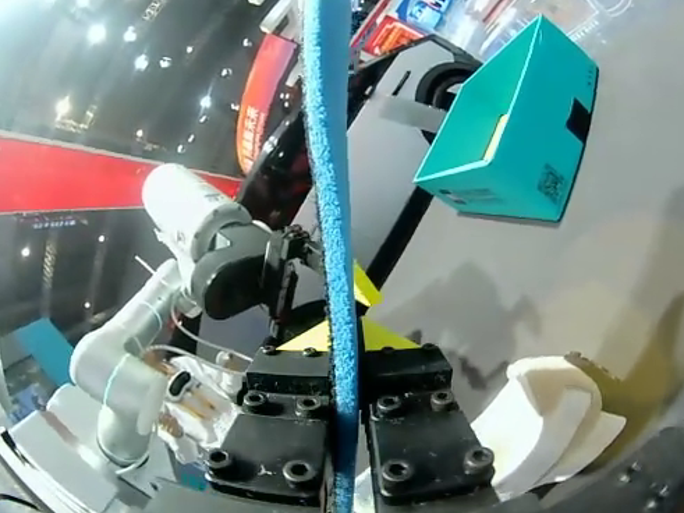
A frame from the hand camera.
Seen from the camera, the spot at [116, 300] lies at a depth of 5.20 m.
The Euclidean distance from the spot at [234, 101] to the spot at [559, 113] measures 6.32 m.
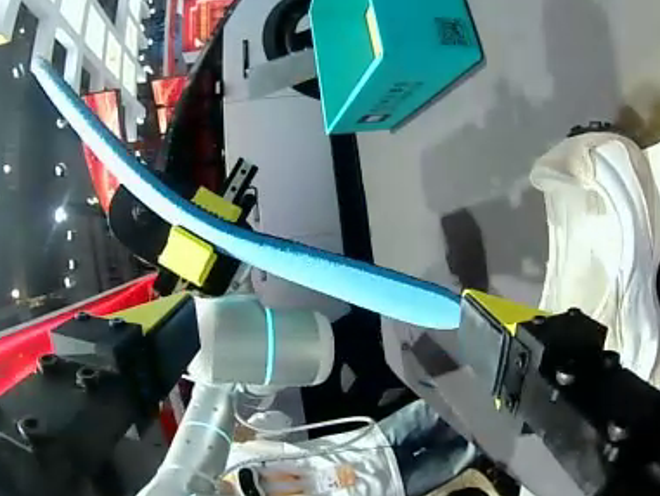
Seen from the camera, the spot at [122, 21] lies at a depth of 5.39 m.
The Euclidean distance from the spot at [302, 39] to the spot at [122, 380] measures 3.09 m.
